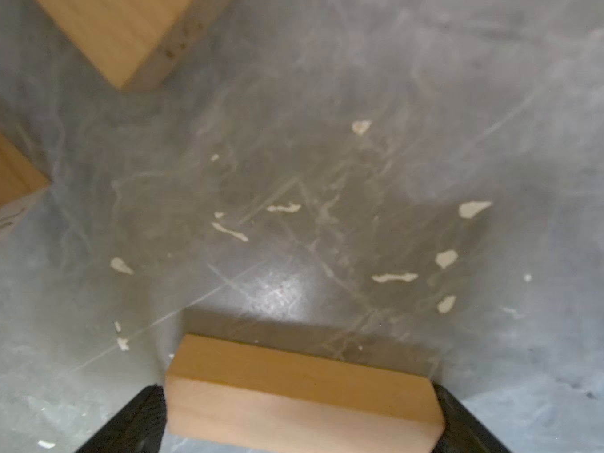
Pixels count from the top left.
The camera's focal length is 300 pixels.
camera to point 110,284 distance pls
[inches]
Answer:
Around 3.2 in.
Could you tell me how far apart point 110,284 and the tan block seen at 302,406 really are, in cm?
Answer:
approx 6.1 cm
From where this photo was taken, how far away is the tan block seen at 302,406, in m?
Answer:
About 0.077 m from the camera.
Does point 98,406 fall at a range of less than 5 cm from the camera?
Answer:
no
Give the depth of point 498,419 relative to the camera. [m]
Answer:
Estimated at 0.099 m.
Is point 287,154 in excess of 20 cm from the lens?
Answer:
no
